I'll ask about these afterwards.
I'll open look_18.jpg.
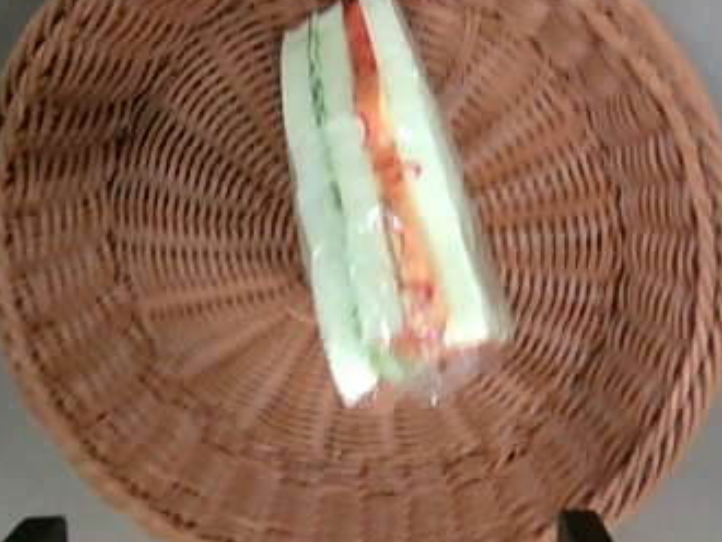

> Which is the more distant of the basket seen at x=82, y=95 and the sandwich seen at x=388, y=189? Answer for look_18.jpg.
the basket
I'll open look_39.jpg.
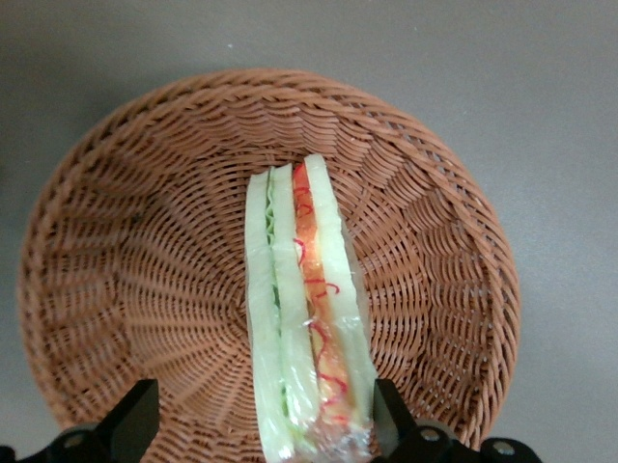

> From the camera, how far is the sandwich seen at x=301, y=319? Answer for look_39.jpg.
Roughly 157 mm from the viewpoint.
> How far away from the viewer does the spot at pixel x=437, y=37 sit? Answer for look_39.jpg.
Maybe 229 mm.
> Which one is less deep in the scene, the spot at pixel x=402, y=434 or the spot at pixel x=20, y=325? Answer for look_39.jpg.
The spot at pixel x=402, y=434 is nearer the lens.
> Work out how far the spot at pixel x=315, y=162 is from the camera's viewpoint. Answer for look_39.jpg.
211 mm or so.
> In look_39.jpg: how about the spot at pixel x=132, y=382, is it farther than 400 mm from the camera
No.
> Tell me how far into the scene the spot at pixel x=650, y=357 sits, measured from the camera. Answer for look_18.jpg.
Close to 326 mm.
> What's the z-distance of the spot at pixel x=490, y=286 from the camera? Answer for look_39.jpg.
Looks like 201 mm.
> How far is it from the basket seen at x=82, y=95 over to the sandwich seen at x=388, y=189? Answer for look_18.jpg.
The distance is about 145 mm.
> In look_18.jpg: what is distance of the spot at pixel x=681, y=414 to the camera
It's 314 mm away.
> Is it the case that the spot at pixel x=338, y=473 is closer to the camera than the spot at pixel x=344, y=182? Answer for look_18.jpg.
No.
